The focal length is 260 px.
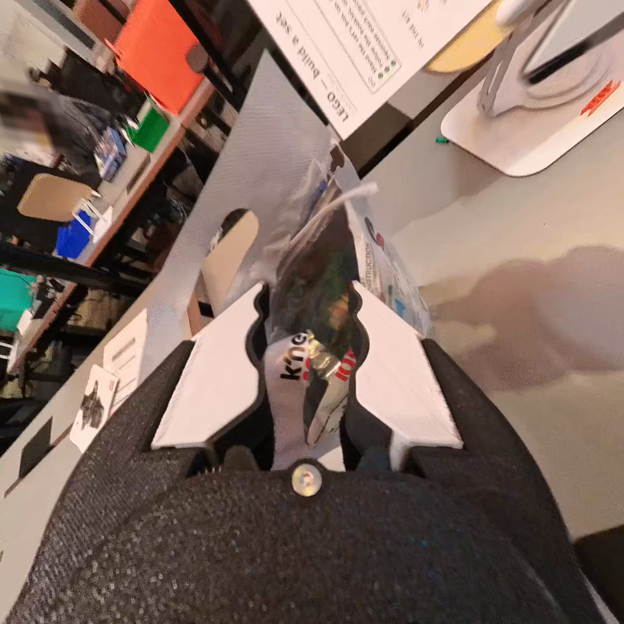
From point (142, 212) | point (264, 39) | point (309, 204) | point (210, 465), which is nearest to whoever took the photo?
point (210, 465)

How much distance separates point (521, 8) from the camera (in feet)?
0.649

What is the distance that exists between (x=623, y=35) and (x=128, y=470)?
57.3 cm

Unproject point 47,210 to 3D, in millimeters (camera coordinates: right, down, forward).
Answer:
(-1504, -579, 1488)

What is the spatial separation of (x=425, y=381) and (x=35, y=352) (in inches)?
120.34

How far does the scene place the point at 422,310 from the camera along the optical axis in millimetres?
301

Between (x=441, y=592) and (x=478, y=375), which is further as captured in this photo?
(x=478, y=375)

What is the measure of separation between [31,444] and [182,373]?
1249 mm

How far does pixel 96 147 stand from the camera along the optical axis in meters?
1.945

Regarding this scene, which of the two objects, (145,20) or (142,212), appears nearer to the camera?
(145,20)

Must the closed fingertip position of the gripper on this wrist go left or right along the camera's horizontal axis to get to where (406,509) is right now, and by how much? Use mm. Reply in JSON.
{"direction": "right", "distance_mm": 17}

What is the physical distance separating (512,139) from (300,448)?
0.435 m

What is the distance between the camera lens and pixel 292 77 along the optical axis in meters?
0.975

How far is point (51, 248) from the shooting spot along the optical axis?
8.069 feet

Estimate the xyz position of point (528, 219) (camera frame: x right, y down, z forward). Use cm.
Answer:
(25.3, -10.7, 30.5)

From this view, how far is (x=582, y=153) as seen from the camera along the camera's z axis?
0.292m

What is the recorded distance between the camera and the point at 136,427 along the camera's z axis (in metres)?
0.065

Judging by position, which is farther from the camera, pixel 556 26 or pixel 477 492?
pixel 556 26

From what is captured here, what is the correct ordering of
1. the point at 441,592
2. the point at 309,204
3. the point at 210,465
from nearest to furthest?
1. the point at 441,592
2. the point at 210,465
3. the point at 309,204

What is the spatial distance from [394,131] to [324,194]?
1.299 ft

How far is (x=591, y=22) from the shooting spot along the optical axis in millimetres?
75

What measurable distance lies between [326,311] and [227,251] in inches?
20.63

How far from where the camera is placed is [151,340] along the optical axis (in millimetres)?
120

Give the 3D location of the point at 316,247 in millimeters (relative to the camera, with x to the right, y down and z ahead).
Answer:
(3, -38, 156)

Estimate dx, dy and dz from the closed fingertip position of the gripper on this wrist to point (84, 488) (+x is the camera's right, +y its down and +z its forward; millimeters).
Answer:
(-46, 52, -98)

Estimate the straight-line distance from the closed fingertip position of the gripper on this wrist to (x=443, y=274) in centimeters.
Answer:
25.9

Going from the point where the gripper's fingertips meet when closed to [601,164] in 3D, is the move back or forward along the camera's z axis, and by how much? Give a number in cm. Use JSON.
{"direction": "forward", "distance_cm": 13.0}
